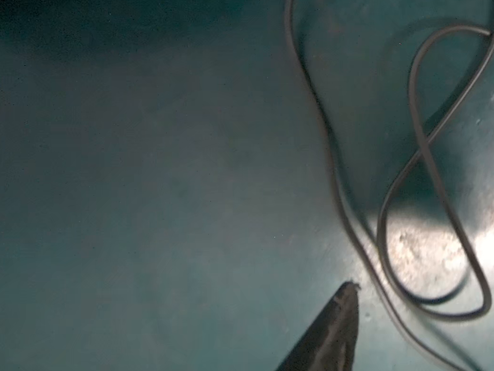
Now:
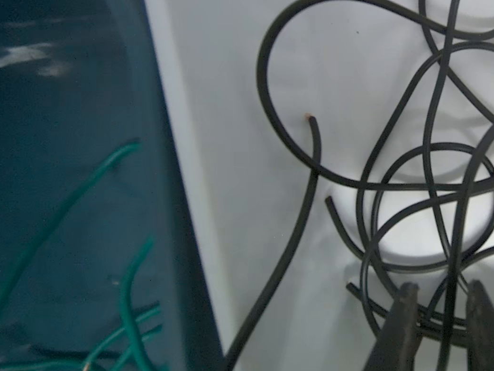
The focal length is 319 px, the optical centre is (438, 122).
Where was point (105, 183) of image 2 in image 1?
out of view
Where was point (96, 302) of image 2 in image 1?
out of view
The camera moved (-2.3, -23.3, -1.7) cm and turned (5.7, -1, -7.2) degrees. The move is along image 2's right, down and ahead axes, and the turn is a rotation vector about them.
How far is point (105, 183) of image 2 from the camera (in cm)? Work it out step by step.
Same point in image 1: out of view, so can't triangulate
Depth ≈ 14.4 cm
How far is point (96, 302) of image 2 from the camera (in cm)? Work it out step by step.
Same point in image 1: out of view, so can't triangulate
Depth ≈ 14.5 cm
